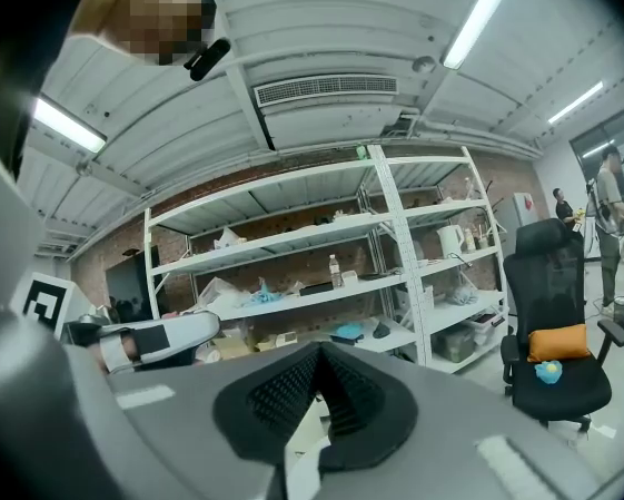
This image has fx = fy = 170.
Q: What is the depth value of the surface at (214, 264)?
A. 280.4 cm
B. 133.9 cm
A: B. 133.9 cm
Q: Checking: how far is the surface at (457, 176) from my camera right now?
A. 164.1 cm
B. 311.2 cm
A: A. 164.1 cm
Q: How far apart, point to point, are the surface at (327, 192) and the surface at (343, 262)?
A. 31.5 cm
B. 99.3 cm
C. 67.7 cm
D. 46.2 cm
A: C. 67.7 cm
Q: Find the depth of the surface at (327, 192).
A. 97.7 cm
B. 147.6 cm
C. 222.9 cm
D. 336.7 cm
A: B. 147.6 cm
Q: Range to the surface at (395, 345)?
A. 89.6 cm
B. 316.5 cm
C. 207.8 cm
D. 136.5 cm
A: A. 89.6 cm
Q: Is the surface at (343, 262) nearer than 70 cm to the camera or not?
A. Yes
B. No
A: B. No
